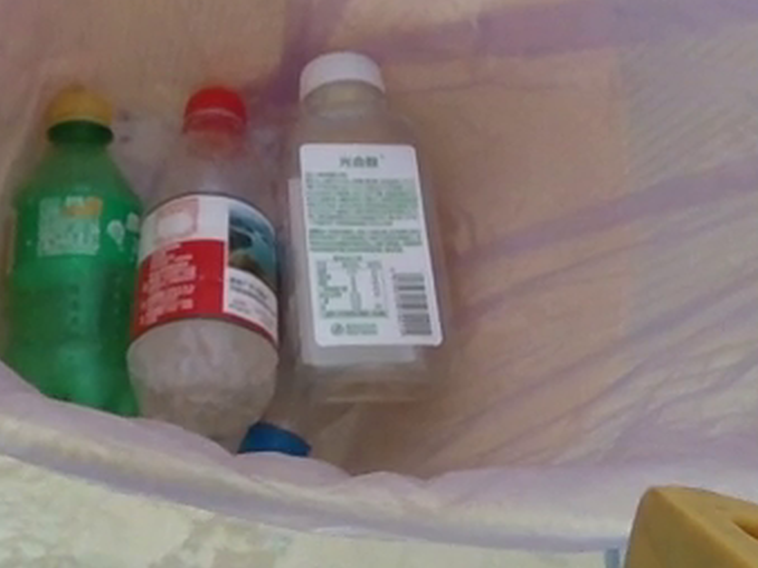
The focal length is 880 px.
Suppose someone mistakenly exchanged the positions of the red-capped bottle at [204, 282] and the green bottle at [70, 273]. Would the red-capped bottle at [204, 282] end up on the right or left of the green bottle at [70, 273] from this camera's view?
left
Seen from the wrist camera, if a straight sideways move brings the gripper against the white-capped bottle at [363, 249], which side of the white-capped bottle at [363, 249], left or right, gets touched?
left
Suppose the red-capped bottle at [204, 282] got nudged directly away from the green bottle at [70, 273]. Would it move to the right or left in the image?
right
